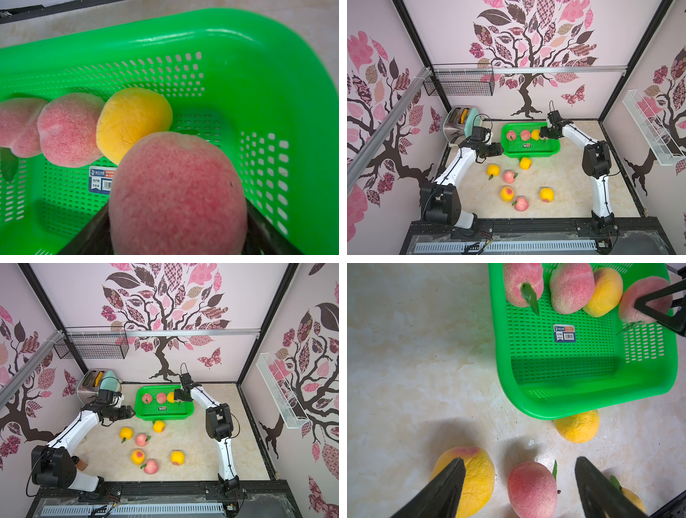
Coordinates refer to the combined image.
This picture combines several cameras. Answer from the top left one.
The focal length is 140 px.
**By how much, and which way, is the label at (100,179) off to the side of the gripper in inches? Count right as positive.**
-4.3

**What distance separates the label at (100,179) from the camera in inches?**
8.0

